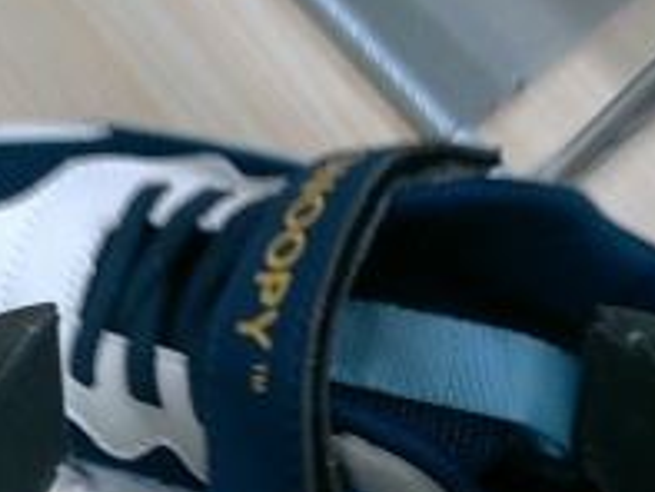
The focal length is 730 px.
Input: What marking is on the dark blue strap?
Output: Yellow-gold lettering ending in "OOPY" and "TM"
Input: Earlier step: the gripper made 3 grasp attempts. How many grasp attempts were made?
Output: The gripper made 3 grasp attempts.
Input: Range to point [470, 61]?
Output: about 9.1 inches
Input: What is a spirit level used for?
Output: A spirit level is used to check whether a surface is level or upright.
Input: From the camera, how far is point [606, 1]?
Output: about 9.8 inches
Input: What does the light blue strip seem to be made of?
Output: It seems to be made of woven fabric.
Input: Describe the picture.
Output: A navy and white shoe with a strap and a light blue strip lies on its side between dark gripper fingers, with a pale wood-like surface and a grey metallic object behind it.
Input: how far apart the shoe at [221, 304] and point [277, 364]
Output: about 0.5 inches
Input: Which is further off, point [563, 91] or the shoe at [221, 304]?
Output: point [563, 91]
